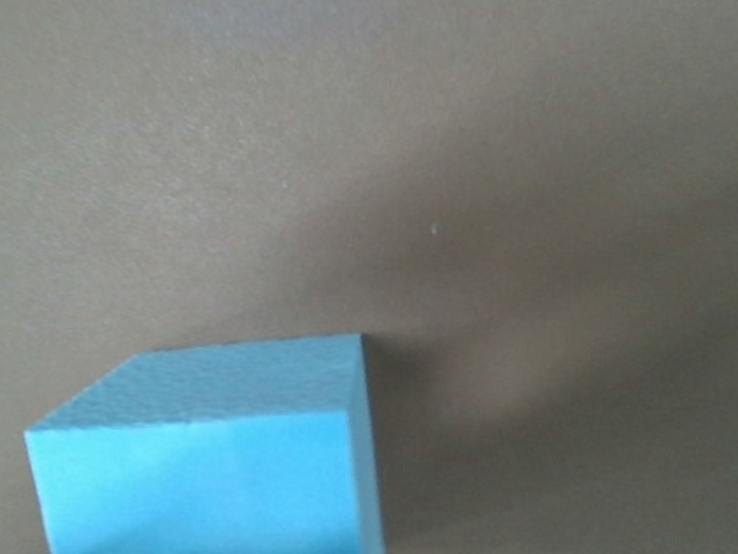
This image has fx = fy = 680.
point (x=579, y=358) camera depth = 6.7 in
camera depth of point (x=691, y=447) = 6.7 in
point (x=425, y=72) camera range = 6.3 in
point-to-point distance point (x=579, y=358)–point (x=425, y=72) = 3.1 in
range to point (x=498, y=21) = 6.3 in
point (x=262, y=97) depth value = 6.4 in
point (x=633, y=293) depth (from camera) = 6.6 in
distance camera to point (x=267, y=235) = 6.6 in
